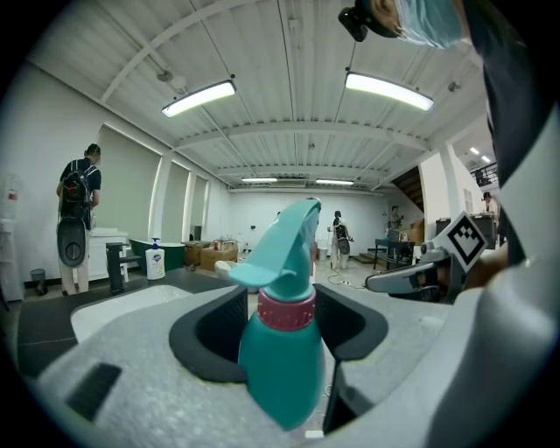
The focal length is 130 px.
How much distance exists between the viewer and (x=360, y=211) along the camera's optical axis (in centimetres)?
461.8

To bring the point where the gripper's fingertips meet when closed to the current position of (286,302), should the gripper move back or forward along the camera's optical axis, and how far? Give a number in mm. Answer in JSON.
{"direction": "back", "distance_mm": 43}

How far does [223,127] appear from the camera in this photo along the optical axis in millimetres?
2166

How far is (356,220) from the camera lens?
4.631 meters

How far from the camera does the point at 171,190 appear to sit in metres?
2.739

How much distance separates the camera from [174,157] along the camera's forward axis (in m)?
2.590

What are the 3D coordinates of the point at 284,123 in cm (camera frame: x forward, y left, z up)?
(204.0, -7.6, 174.6)

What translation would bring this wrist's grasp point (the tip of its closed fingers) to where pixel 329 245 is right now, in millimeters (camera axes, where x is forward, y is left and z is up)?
(4591, -1807, -833)

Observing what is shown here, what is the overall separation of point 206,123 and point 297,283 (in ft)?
10.162

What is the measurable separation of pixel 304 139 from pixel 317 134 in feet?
0.987

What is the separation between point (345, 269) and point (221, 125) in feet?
14.777

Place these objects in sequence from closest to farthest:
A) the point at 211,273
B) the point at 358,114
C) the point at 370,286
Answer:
the point at 370,286 → the point at 358,114 → the point at 211,273

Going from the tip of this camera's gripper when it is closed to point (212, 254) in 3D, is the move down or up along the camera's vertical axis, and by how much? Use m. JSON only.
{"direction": "down", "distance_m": 0.691}

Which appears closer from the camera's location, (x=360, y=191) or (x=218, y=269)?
(x=218, y=269)

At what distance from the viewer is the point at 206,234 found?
163.23 inches

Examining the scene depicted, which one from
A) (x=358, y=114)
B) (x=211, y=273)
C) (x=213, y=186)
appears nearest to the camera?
(x=358, y=114)

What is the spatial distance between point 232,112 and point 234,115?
0.296ft

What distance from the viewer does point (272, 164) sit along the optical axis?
3816mm

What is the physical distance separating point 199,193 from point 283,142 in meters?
3.074

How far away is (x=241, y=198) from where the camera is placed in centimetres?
510.5

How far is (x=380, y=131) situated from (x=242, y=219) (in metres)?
4.881

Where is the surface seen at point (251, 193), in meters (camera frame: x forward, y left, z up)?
(5.049, 1.135, 1.093)

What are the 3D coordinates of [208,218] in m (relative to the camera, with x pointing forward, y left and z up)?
(4.227, 2.473, 0.115)

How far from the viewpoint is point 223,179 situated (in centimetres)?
462.0

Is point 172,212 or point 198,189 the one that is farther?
point 198,189

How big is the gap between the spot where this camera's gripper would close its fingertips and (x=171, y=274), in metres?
0.795
